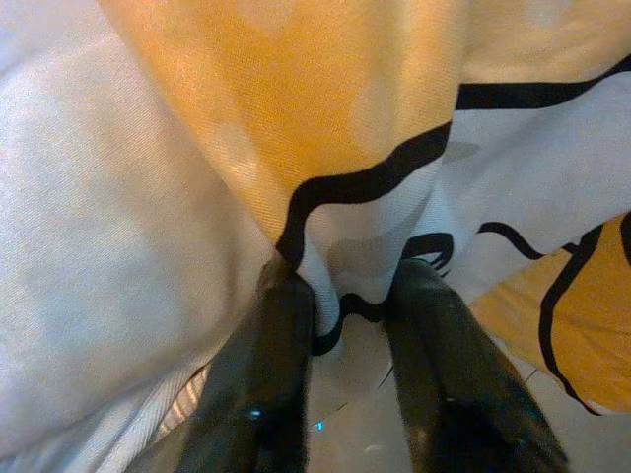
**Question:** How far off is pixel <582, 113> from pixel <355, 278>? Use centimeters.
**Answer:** Roughly 6.6 cm in a straight line.

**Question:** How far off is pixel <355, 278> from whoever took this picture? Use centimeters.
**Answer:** About 7.9 cm.

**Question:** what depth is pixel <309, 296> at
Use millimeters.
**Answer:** About 71 mm from the camera.

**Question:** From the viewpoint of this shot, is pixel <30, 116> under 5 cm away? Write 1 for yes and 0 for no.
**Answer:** 0

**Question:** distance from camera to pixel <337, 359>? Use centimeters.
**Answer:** Its depth is about 9.8 cm.

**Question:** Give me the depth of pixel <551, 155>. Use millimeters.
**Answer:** About 98 mm.

